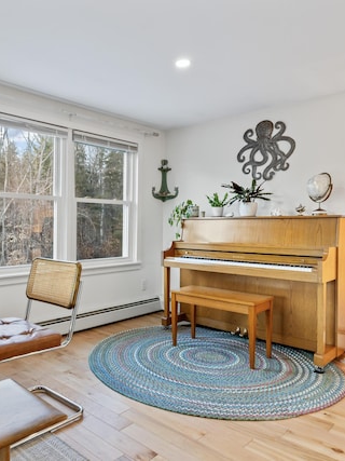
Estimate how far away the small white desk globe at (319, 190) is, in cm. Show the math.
Opposite edges: (320, 172), (320, 214)
Actual size ≈ 34.1 cm
Apparent size = 214 - 172 = 42 px
Focal length ≈ 370 px
Depth = focal length × actual size / apparent size = 370 × 34.1 / 42 = 300.4 cm
